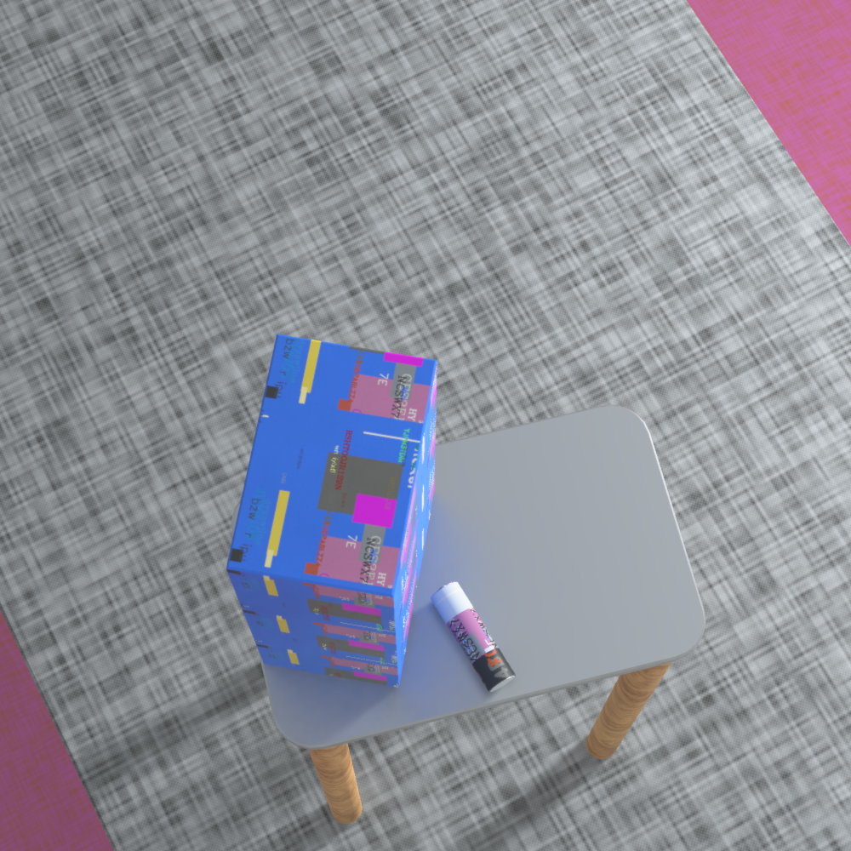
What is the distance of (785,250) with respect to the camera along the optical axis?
1232mm

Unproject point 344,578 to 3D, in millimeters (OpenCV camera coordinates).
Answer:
(-29, 55, 661)

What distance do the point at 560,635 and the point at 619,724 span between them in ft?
0.638

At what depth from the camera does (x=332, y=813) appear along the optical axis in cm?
108.9

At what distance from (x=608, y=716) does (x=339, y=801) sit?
6.08 inches

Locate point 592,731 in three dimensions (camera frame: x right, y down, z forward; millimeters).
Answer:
(98, 180, 1082)

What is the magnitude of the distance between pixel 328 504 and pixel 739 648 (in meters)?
0.538

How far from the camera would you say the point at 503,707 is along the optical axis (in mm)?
1132

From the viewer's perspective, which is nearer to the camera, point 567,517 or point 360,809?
point 567,517

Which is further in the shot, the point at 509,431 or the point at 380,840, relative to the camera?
the point at 380,840

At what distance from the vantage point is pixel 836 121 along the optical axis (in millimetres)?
2125

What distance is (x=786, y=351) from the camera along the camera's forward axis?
47.58 inches

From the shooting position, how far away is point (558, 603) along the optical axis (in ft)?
2.738

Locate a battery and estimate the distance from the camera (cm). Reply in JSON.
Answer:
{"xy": [472, 636], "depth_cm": 81.5}

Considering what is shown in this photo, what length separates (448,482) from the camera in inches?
33.58

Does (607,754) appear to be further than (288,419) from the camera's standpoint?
Yes

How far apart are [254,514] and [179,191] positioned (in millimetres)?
616

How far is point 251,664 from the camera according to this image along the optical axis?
1140mm
